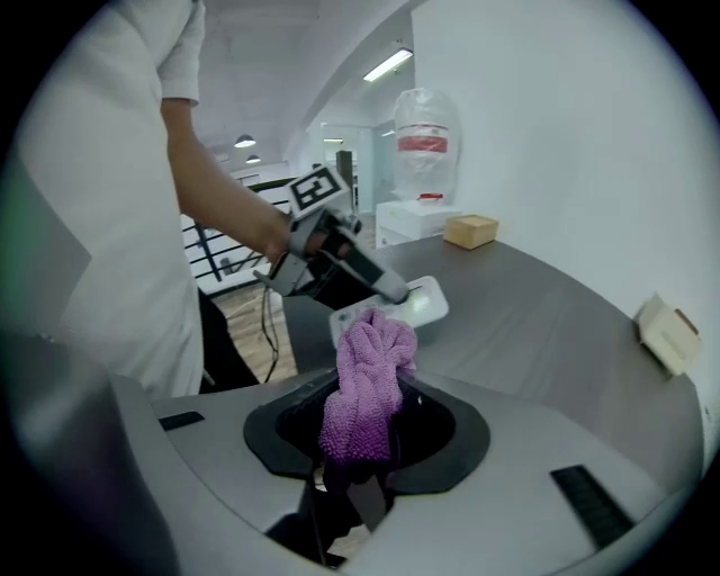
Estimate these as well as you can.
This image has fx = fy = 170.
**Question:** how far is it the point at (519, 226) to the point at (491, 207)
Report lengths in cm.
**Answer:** I'd say 14.0 centimetres.

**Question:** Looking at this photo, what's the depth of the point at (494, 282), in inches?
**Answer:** That's 13.8 inches.

